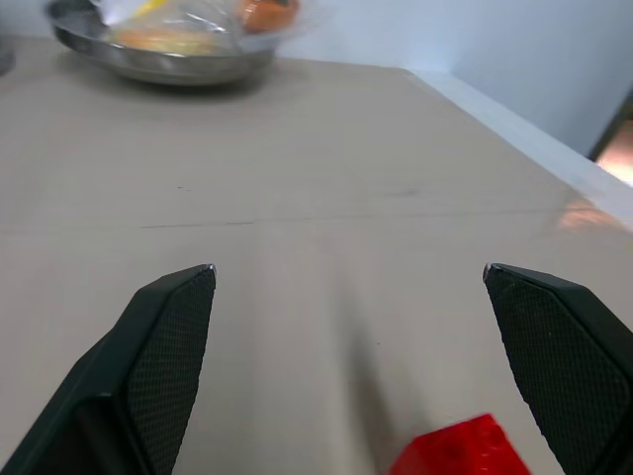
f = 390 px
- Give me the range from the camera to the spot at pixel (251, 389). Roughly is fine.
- 151 mm.
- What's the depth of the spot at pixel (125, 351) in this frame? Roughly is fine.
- 61 mm.
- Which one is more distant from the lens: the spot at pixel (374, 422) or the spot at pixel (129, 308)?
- The spot at pixel (374, 422).
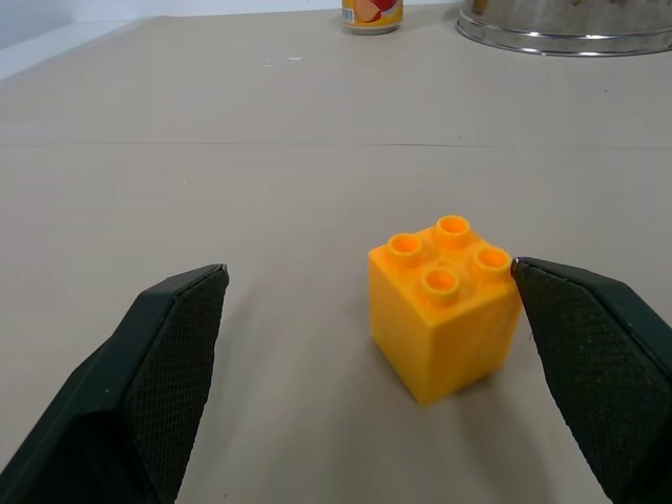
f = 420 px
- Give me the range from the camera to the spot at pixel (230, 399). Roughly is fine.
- 125 mm.
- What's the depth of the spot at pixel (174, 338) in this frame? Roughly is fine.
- 69 mm.
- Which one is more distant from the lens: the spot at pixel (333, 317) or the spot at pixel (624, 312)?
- The spot at pixel (333, 317).
